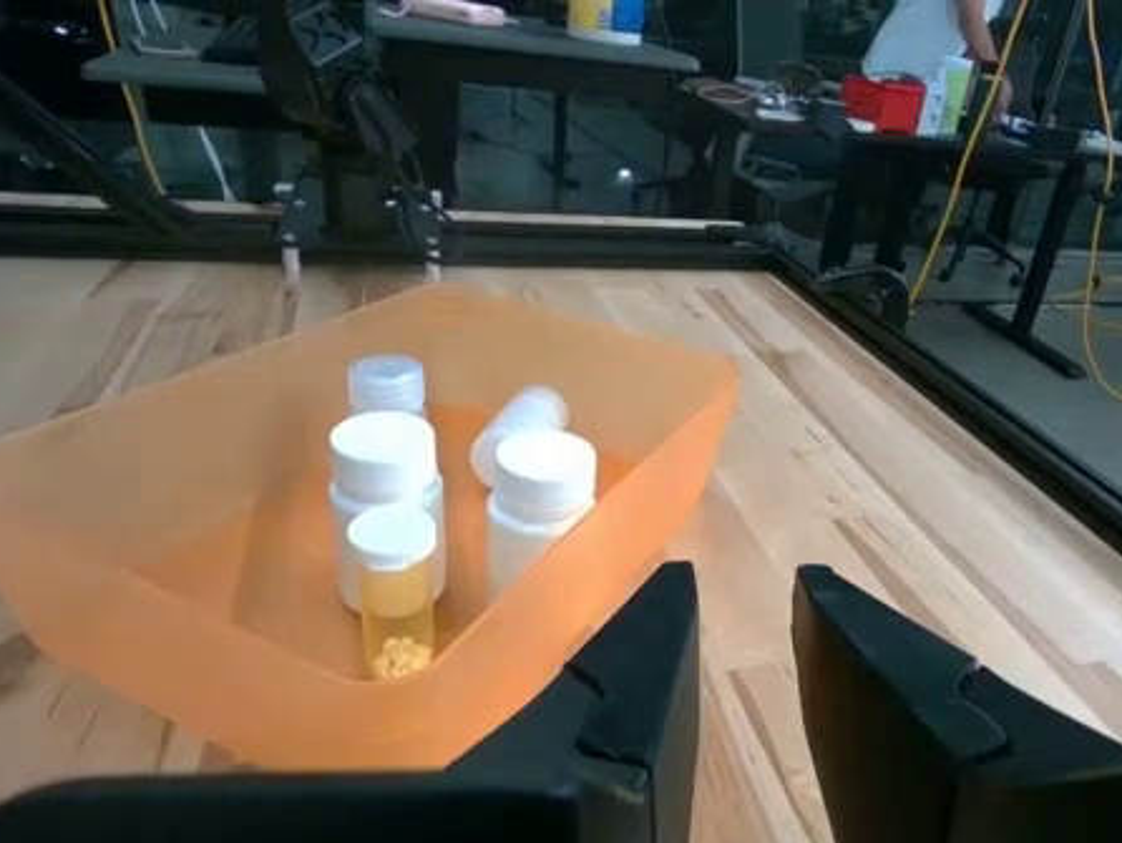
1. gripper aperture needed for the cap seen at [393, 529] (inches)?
1
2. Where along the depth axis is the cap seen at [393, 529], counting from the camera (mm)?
250
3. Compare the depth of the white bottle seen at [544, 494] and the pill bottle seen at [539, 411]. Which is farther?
pill bottle
